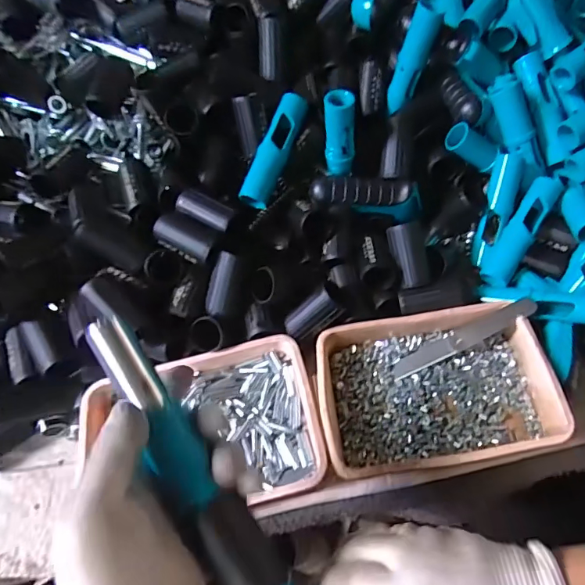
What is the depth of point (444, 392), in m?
0.383
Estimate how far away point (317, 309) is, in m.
0.409
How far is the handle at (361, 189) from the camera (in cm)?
47.0
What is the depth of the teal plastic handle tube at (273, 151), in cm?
45.5
